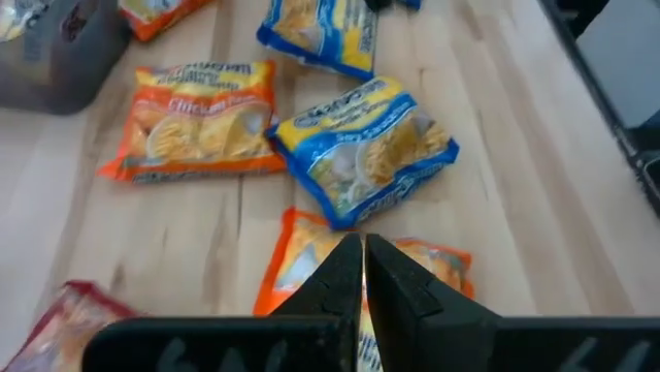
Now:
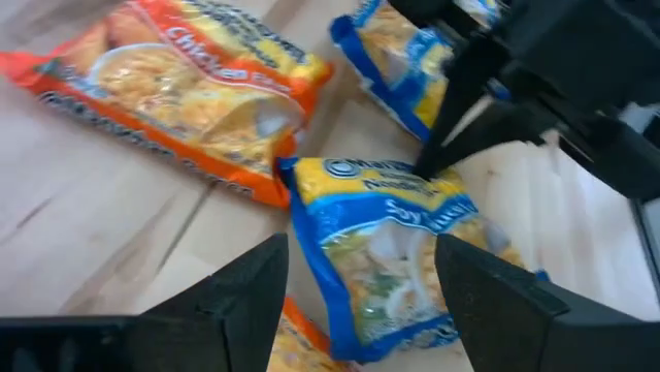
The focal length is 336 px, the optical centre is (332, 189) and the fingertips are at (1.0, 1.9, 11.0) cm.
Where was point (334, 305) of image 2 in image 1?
[324, 205]
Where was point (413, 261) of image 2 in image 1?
[358, 166]
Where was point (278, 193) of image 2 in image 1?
[280, 160]
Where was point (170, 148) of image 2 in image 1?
[209, 169]
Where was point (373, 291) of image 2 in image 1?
[340, 191]
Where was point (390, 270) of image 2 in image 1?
[346, 176]
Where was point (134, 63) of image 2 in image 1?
[165, 134]
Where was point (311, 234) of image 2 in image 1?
[301, 169]
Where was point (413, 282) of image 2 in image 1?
[359, 178]
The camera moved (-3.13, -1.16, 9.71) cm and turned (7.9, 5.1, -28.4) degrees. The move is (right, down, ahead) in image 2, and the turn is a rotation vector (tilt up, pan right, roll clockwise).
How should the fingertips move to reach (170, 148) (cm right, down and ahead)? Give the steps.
Same point in image 1: (209, 169)
Lens distortion: small
Without the rotation = (209, 169) rotated by (-7.9, -5.1, 28.4) degrees = (191, 149)
Disparity in x = 191 − 170 = 21 px
Pixels from centre = 191 − 332 = -141 px
Depth = (focal length × move right − pixels from centre × move ahead) ÷ disparity = (336 × (-3.13) − (-141) × 9.71) ÷ 21 = (-1051.68 − (-1369.11)) ÷ 21 = 317.43 ÷ 21 = 15.1 cm
Right of the camera = (x − centre x) × depth ÷ focal length = (170 − 332) × 15.1 ÷ 336 = -7.3 cm
Down from the camera = (y − centre y) × depth ÷ focal length = (148 − 189) × 15.1 ÷ 336 = -1.8 cm
From the fingertips = (right, down, depth) − fingertips = (-7.3, -1.8, 15.1) − (1.0, 1.9, 11.0) = (-8.3, -3.7, 4.1) cm
Would the fingertips close on that exact spot? no
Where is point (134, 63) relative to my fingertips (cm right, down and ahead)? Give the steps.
Same point in image 1: (165, 134)
Lens distortion: small
Without the rotation = (165, 134) rotated by (-7.9, -5.1, 28.4) degrees = (169, 97)
Disparity in x = 169 − 134 = 35 px
Pixels from centre = 169 − 332 = -163 px
Depth = (focal length × move right − pixels from centre × move ahead) ÷ disparity = (336 × (-3.13) − (-163) × 9.71) ÷ 35 = (-1051.68 − (-1582.73)) ÷ 35 = 531.05 ÷ 35 = 15.2 cm
Right of the camera = (x − centre x) × depth ÷ focal length = (134 − 332) × 15.2 ÷ 336 = -9.0 cm
Down from the camera = (y − centre y) × depth ÷ focal length = (63 − 189) × 15.2 ÷ 336 = -5.7 cm
From the fingertips = (right, down, depth) − fingertips = (-9.0, -5.7, 15.2) − (1.0, 1.9, 11.0) = (-10.0, -7.6, 4.2) cm
Would the fingertips close on that exact spot? no
